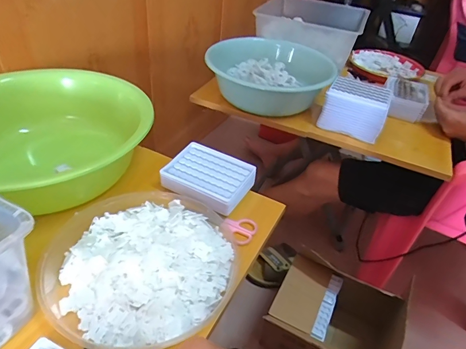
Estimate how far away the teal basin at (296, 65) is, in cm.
82.4
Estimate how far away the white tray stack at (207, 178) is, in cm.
59.5
